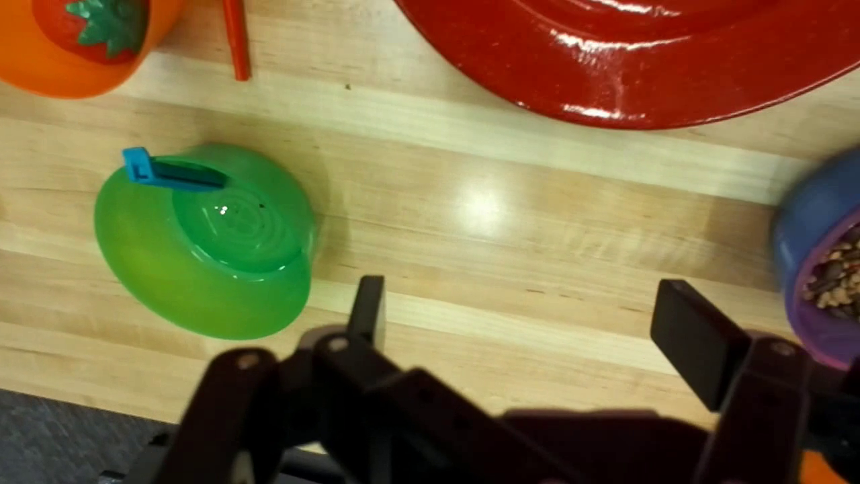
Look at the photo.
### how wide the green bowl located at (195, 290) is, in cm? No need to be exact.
approximately 12 cm

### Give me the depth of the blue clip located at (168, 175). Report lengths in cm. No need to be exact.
approximately 25 cm

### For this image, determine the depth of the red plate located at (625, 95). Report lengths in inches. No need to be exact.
approximately 9 in

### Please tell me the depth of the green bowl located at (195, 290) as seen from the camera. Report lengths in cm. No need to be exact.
approximately 32 cm

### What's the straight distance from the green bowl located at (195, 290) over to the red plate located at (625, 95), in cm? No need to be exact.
approximately 27 cm

